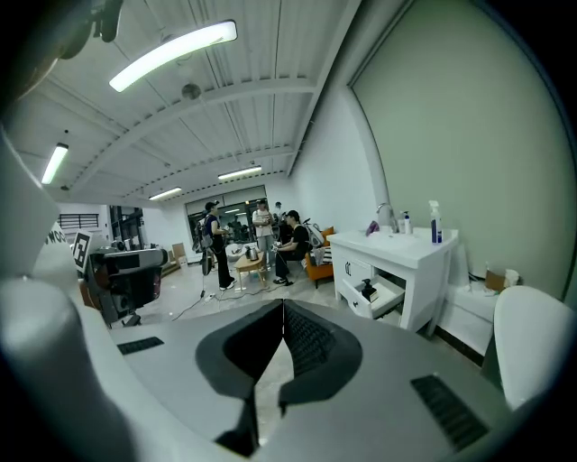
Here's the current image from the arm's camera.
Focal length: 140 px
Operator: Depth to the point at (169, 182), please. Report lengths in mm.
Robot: About 3095 mm.
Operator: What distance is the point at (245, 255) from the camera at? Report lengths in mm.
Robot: About 2730 mm.
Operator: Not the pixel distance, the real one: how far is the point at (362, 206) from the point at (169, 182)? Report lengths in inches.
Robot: About 185.1 in.
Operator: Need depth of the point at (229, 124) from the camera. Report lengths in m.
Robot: About 1.895 m.
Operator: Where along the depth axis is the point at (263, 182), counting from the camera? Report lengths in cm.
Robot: About 440.1 cm.
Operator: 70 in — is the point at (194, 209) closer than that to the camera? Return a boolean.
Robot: False
